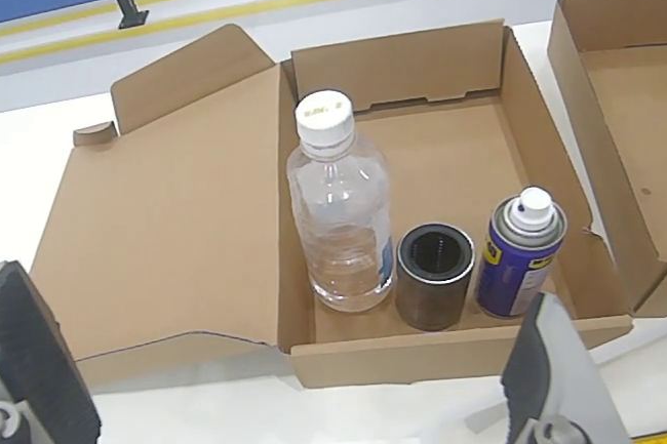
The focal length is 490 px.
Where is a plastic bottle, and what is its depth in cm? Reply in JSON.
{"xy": [339, 180], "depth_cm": 29.6}
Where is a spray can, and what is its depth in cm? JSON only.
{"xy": [525, 230], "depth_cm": 28.9}
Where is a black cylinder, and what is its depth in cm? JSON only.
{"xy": [435, 259], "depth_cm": 34.1}
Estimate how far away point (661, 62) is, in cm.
47.5
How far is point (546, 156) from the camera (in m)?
0.39
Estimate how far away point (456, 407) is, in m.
0.34
